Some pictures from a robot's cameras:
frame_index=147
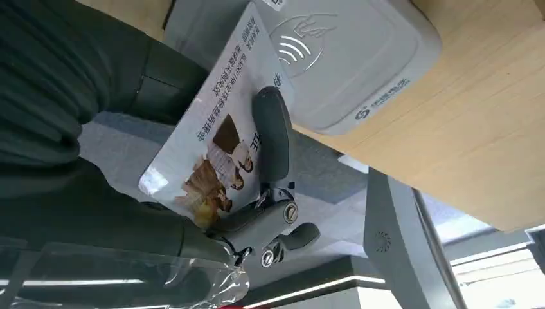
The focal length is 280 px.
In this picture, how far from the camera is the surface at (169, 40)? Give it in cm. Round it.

13 cm

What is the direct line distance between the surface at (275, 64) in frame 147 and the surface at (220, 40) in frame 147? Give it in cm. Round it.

3 cm

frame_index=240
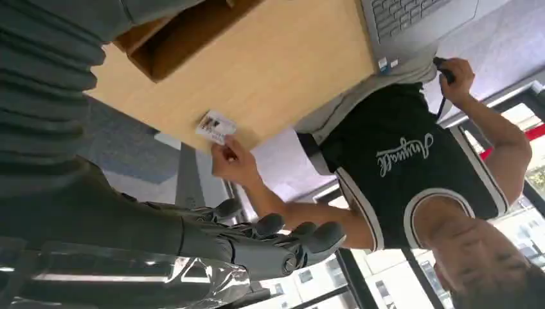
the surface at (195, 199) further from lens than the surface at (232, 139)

yes

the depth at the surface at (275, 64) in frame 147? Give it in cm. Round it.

14 cm

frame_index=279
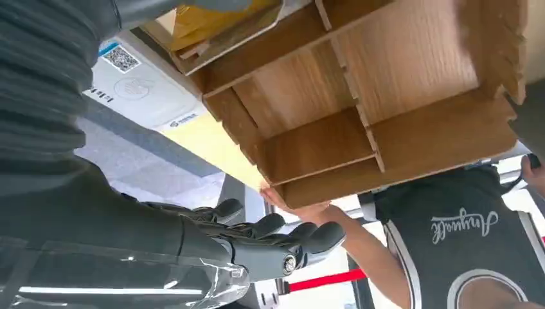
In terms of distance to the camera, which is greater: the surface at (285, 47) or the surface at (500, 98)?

the surface at (500, 98)

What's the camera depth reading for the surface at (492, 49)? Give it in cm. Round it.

20 cm

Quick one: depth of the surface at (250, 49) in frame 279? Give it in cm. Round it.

20 cm

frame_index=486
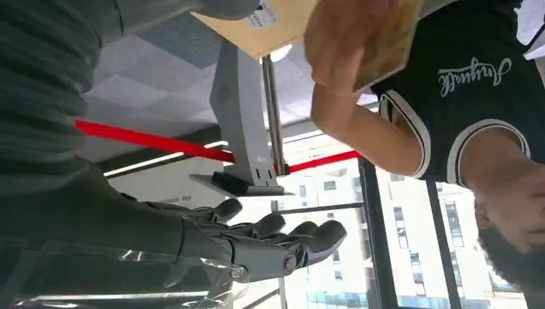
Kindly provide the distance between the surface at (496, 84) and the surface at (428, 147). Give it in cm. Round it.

22 cm

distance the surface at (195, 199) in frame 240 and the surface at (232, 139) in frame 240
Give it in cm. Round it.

83 cm

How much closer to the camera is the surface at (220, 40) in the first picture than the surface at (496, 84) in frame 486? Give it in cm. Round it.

52 cm

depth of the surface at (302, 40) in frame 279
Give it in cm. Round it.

18 cm

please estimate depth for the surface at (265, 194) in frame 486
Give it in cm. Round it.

125 cm

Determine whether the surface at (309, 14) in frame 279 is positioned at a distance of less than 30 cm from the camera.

yes

